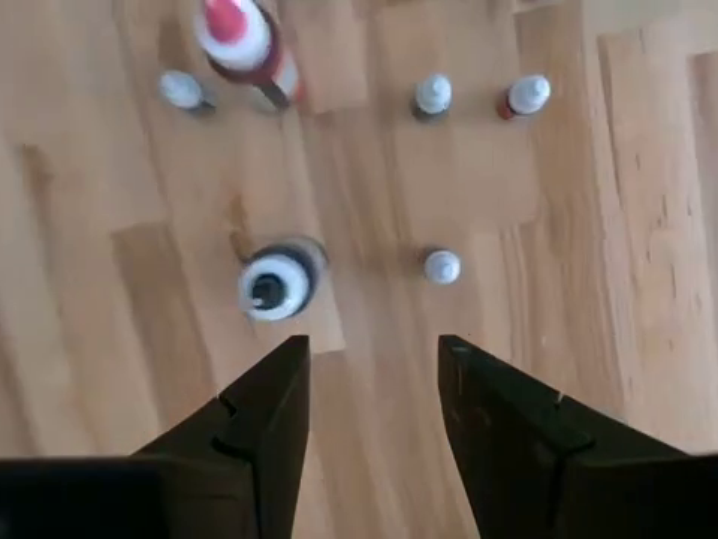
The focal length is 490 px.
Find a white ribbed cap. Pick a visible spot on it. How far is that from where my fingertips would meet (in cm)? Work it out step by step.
Where the fingertips would meet: pixel (379, 353), depth ~ 10.9 cm
White ribbed cap: pixel (528, 96), depth ~ 24.3 cm
Ahead = object depth - fingertip depth = 24.3 - 10.9 = 13.4 cm
Right of the fingertips ~ 8.8 cm
Down from the fingertips ~ -10.6 cm
Straight-line distance = sqrt(ahead**2 + right**2 + down**2) = sqrt(13.4**2 + 8.8**2 + (-10.6)**2) = 19.2 cm
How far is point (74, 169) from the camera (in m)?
0.303
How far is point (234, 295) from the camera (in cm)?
31.0
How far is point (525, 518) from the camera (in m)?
0.067
